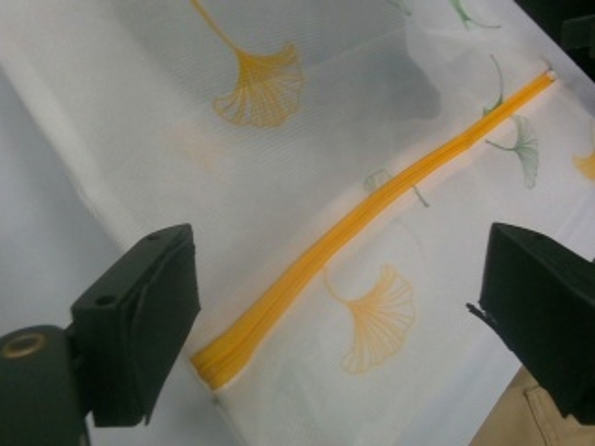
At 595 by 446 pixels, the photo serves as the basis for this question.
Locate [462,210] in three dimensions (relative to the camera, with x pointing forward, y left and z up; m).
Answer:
(0.258, -0.106, 0.008)

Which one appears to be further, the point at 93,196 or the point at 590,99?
the point at 590,99

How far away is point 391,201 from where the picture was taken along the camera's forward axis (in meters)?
0.239

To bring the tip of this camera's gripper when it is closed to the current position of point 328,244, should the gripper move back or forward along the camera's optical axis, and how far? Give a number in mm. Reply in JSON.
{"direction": "forward", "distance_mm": 99}

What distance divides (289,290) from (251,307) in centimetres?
2.0

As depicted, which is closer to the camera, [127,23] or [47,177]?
[47,177]

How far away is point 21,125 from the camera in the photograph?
177 millimetres

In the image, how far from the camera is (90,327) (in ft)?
0.215

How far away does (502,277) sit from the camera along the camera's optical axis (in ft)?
0.297

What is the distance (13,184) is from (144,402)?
13.9 cm

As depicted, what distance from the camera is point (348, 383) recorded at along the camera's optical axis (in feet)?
0.614

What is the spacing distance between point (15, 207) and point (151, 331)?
0.126m

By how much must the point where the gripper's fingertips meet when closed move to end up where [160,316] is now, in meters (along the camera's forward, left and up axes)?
(-0.034, 0.038, -0.011)

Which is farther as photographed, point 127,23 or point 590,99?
point 590,99

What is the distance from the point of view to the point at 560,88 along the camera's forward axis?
0.365 m

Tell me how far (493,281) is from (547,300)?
17 mm

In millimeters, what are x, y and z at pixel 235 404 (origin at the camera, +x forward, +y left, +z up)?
(166, 26, -75)

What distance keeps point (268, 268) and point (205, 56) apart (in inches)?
5.07

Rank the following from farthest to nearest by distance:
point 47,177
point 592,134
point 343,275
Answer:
point 592,134 → point 343,275 → point 47,177

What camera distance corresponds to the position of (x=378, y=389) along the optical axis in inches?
7.55

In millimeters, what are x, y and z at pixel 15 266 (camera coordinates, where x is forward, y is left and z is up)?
(156, 109, -17)

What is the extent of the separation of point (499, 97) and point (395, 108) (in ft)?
0.368

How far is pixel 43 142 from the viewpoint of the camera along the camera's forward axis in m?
0.177

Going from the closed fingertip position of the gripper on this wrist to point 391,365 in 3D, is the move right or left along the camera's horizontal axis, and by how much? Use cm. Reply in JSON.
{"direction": "right", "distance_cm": 3.6}

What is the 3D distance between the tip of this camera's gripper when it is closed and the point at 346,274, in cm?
9.9

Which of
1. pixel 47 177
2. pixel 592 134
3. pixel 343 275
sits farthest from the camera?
pixel 592 134

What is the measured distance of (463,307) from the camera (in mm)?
229
